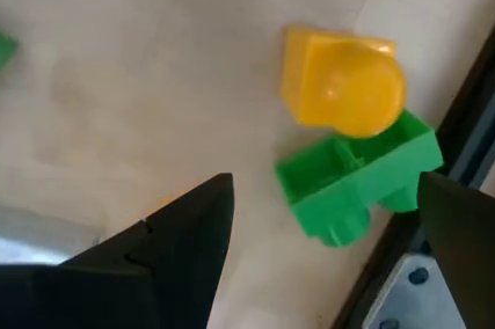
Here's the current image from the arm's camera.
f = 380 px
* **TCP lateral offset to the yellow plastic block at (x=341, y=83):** Right 0.6 cm
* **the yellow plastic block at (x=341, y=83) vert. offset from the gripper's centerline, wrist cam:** Up 2.6 cm
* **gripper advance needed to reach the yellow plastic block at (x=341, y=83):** 1.8 cm
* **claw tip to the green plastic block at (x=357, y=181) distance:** 3.9 cm
